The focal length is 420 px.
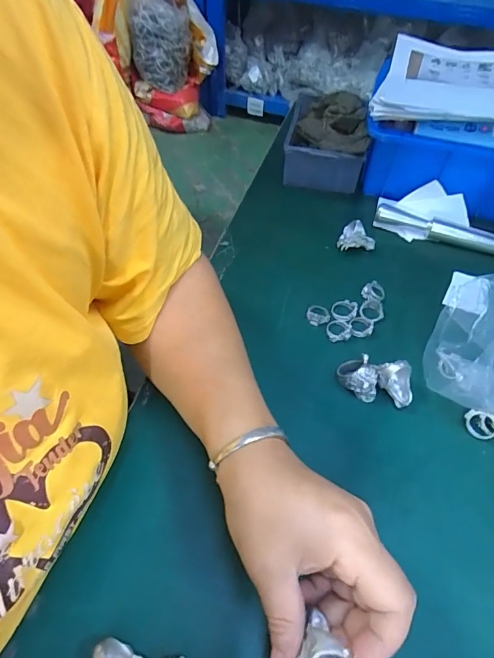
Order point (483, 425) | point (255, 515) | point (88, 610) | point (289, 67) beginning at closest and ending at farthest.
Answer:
point (255, 515), point (88, 610), point (483, 425), point (289, 67)

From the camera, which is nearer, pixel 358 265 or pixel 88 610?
pixel 88 610

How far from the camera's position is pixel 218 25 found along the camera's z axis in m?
2.18

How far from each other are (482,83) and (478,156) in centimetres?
12.2

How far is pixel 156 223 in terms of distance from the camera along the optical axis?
0.765 feet

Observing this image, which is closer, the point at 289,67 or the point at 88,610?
the point at 88,610

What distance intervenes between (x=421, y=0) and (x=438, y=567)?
2.22 metres

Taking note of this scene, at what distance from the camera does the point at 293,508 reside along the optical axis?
0.21m

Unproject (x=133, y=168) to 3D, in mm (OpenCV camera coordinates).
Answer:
(-56, -80, 206)

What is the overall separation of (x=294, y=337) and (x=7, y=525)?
0.26 metres

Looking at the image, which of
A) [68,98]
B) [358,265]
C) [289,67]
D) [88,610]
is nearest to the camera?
[68,98]

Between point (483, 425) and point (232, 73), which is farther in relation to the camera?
point (232, 73)

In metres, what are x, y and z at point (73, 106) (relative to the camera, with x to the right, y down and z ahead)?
(-0.070, -0.090, 0.168)

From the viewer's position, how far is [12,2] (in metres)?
0.14

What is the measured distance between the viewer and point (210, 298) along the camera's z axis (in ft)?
1.05

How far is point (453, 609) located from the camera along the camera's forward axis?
26.4 cm

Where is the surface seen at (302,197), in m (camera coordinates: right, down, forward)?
(0.068, -0.164, 0.515)

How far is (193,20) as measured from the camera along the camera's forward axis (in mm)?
2143

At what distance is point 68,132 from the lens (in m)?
0.17

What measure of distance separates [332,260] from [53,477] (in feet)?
1.10

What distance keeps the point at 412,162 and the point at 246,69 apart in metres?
2.29

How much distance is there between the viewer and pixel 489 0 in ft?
5.39

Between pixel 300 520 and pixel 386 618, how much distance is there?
55 millimetres
